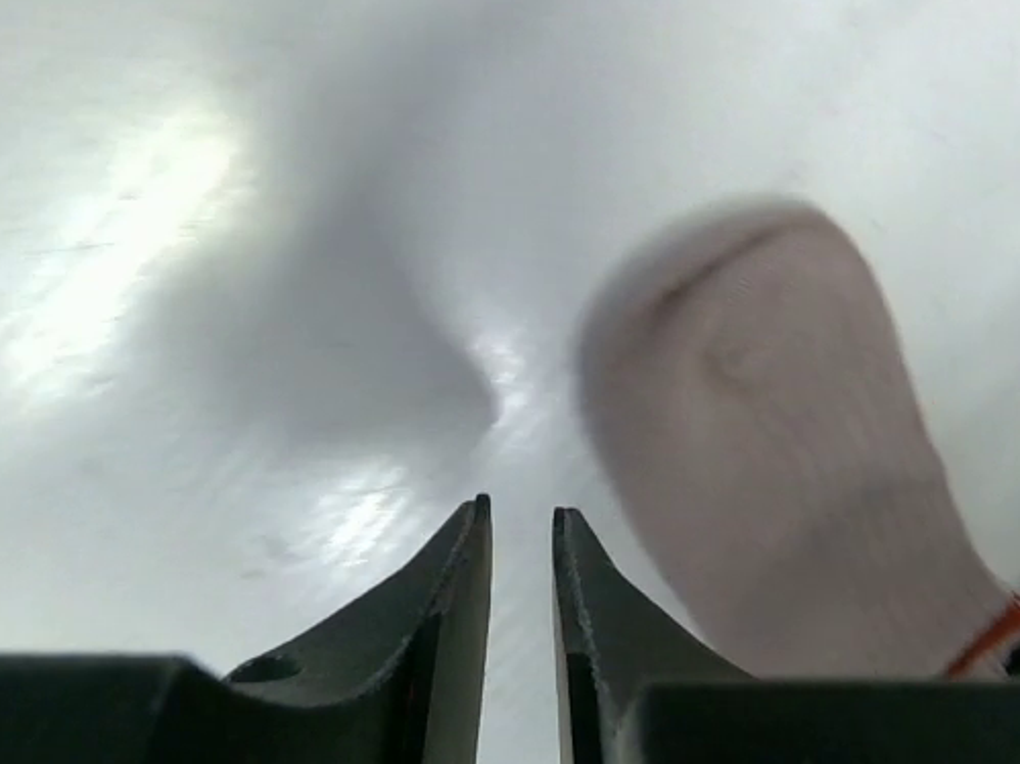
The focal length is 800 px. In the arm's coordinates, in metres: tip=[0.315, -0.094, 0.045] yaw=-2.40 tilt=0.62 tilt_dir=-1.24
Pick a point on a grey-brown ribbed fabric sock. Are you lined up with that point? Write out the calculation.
Grey-brown ribbed fabric sock: at (771, 460)
Where the gripper would land if lowered vertically: (483, 450)
Offset right in the picture ≈ 0.076 m
Offset up in the picture ≈ -0.010 m
Picture right, in the arm's axes = (cos(yaw), sin(yaw)) = (cos(-2.40), sin(-2.40)) = (-0.737, -0.675)
Picture up, in the arm's axes = (-sin(yaw), cos(yaw)) = (0.675, -0.737)
Move = offset right × picture right + offset up × picture up = 0.076 × (-0.737, -0.675) + (-0.010) × (0.675, -0.737) = (-0.063, -0.044) m
Goal = tip + move = (0.315, -0.094) + (-0.063, -0.044) = (0.252, -0.138) m
Distance to move = √((-0.063)² + (-0.044)²) = 0.077 m
Lined up (within 0.02 m)? 0.077 ≥ 0.02, so no
